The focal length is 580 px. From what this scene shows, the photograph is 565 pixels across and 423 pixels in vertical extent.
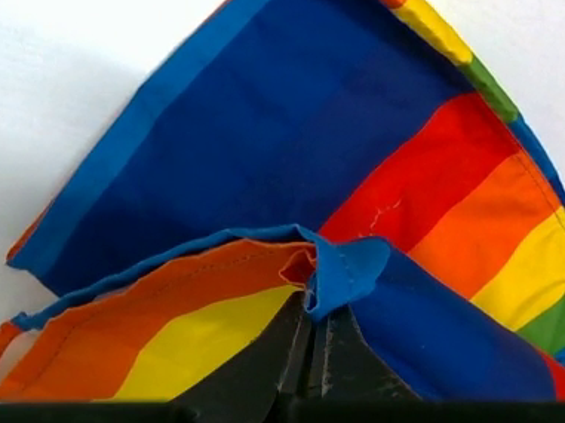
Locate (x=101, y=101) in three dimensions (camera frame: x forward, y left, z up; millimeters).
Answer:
(363, 107, 65)

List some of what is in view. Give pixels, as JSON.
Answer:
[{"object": "shorts", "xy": [344, 273]}]

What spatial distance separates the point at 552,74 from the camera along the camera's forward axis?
454 millimetres

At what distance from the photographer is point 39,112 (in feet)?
1.166

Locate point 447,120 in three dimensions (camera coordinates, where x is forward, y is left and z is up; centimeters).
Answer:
(41.3, -11.9, 6.5)

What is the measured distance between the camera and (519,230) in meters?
0.437

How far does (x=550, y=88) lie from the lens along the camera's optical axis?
17.98 inches

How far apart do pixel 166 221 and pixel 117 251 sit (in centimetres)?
3.5

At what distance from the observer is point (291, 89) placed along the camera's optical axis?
38.1cm

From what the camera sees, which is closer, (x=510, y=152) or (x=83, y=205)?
(x=83, y=205)

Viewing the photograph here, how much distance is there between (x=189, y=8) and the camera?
0.364 metres

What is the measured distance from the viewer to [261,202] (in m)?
0.390

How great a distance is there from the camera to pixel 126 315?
0.313 m

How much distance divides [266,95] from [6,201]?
0.551ft

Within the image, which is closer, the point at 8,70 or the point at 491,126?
the point at 8,70

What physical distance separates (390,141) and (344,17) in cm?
8.8

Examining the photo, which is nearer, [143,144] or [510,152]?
[143,144]

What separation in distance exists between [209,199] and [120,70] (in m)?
0.093
